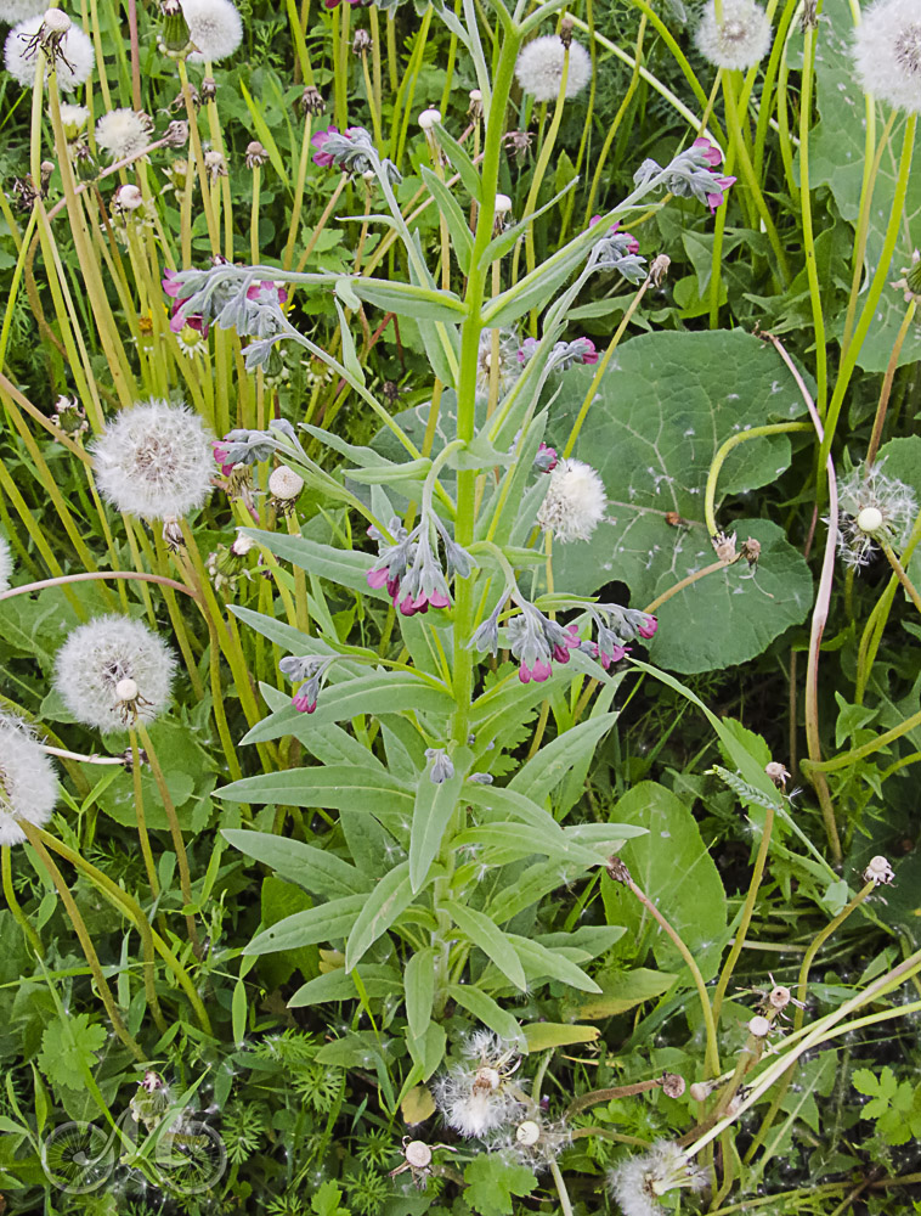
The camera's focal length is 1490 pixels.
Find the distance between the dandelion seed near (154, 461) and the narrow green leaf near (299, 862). 16.6cm
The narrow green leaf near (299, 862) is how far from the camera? 54.9cm
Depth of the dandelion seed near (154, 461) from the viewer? 58.1cm
